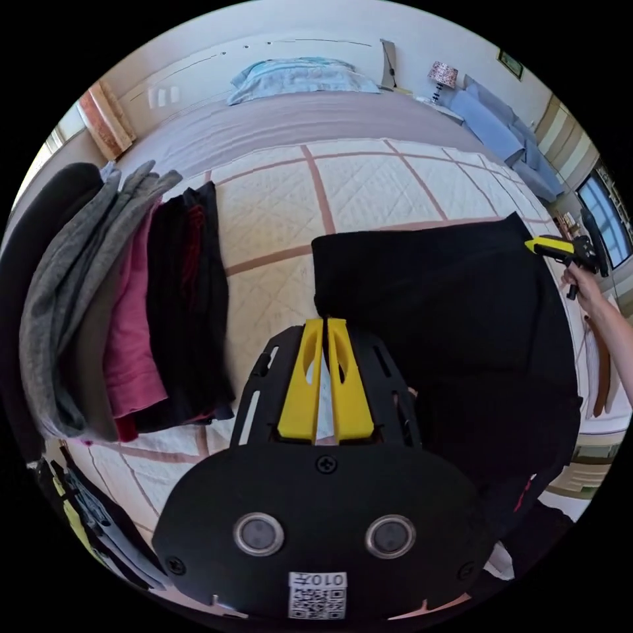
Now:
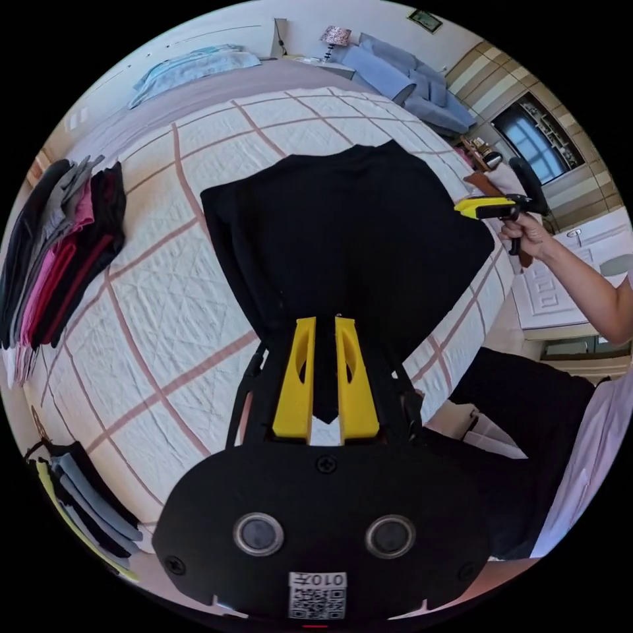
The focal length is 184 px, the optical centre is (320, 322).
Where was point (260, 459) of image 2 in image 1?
on the gripper
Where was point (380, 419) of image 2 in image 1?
on the gripper
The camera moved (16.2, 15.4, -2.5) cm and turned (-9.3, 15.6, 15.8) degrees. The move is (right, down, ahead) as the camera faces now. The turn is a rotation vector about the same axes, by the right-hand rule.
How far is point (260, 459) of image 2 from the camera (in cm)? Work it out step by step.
In image 1: it moves with the camera, so can't triangulate
Depth by eye ≈ 4.7 cm
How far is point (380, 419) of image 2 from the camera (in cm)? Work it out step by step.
In image 1: it moves with the camera, so can't triangulate
Depth by eye ≈ 6.5 cm
